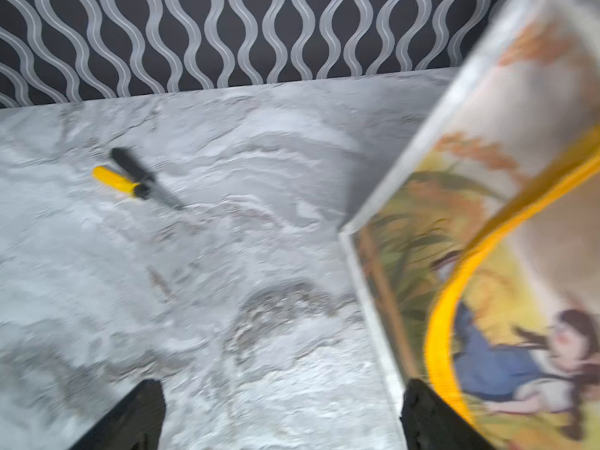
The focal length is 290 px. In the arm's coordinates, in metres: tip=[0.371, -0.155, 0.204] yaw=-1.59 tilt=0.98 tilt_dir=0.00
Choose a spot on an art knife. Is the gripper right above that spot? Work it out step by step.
Art knife: at (116, 179)
Going straight down, the gripper lands at: (290, 404)
Error right in the image ≈ -0.213 m
Error up in the image ≈ 0.232 m
Image right, in the arm's axes = (cos(yaw), sin(yaw)) = (cos(-1.59), sin(-1.59)) = (-0.019, -1.000)
Image up, in the arm's axes = (-sin(yaw), cos(yaw)) = (1.000, -0.019)
Move = error right × image right + error up × image up = -0.213 × (-0.019, -1.000) + 0.232 × (1.000, -0.019) = (0.236, 0.209) m
New position = tip + move = (0.371, -0.155) + (0.236, 0.209) = (0.607, 0.054) m
Length of the move = √(0.236² + 0.209²) = 0.315 m
Lined up (within 0.02 m)? 0.315 ≥ 0.02, so no
